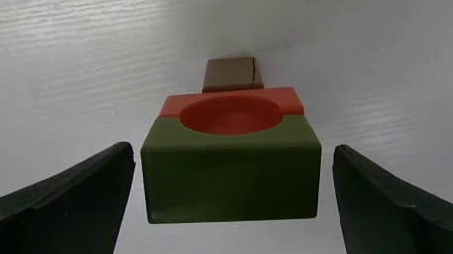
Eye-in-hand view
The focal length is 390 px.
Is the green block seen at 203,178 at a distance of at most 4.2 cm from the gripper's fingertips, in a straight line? Yep
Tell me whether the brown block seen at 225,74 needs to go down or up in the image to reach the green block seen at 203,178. Down
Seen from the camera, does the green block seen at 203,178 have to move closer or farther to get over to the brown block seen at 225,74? Farther
